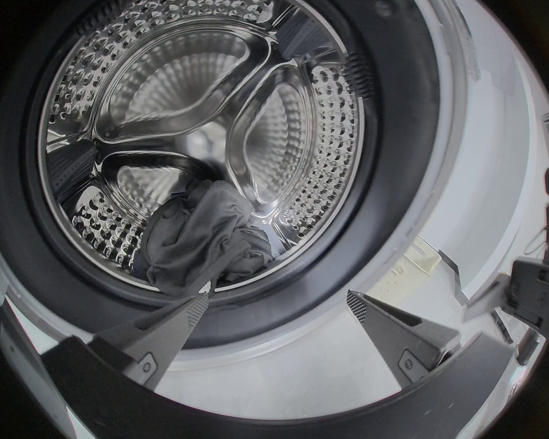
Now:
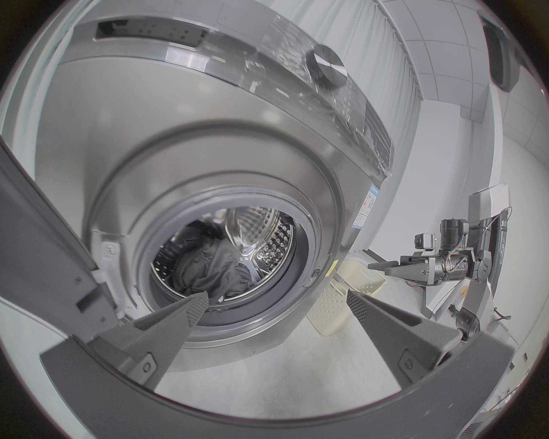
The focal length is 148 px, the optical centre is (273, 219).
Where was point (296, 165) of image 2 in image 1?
out of view
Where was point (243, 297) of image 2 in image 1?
[257, 284]
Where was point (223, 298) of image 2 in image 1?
[214, 286]
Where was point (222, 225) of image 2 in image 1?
[221, 161]
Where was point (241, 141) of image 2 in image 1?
out of view
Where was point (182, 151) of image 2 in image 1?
out of view
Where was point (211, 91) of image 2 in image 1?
out of view
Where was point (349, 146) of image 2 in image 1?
out of view
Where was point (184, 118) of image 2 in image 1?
out of view
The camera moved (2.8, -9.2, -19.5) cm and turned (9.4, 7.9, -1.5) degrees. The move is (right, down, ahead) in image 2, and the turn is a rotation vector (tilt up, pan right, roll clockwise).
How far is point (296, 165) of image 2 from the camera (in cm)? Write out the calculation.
In image 1: out of view, so can't triangulate
Depth ≈ 18.2 cm
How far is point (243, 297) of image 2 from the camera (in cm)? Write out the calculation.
In image 1: (257, 284)
Lens distortion: too large to triangulate
Depth ≈ 35.7 cm
